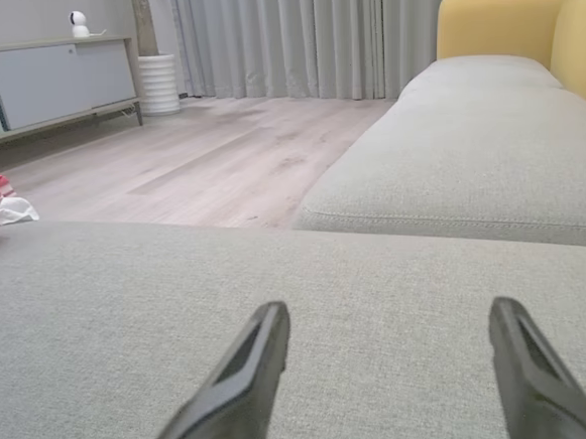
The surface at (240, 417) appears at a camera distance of 81 mm.
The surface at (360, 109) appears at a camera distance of 3389 mm.
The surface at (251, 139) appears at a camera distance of 2723 mm.
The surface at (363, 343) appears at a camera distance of 287 mm.
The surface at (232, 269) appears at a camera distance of 405 mm.
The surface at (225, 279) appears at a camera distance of 387 mm.
